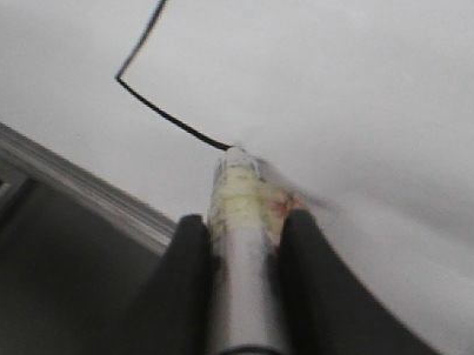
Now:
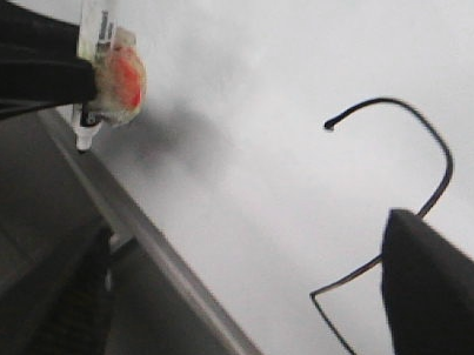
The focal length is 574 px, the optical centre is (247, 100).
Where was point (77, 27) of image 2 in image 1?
out of view
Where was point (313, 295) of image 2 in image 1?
[118, 77]
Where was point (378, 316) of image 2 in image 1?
[183, 66]
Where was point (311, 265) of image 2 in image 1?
[99, 42]
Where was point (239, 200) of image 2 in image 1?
[3, 4]
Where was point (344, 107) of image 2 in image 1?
out of view
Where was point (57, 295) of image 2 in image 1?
on the gripper
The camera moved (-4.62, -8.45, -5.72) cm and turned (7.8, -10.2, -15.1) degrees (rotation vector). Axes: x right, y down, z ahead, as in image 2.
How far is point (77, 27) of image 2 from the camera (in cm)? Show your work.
Match in image 1: out of view, so can't triangulate
Estimated depth ~ 25.4 cm
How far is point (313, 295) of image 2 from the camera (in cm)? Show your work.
Match in image 1: (118, 77)
Lens distortion: small
With the camera's turn undone = (118, 77) rotated by (-7.8, 10.2, 15.1) degrees = (221, 135)
Disparity in y = 135 - 295 = -160 px
Pixels from centre = 135 - 100 = 35 px
Depth = (focal length * move down - pixels from centre * move ahead) / disparity = (574 * (-8.45) - 35 * (-5.72)) / (-160) = (-4850.3 - (-200.2)) / (-160) = -4650.1 / (-160) = 29.1 cm
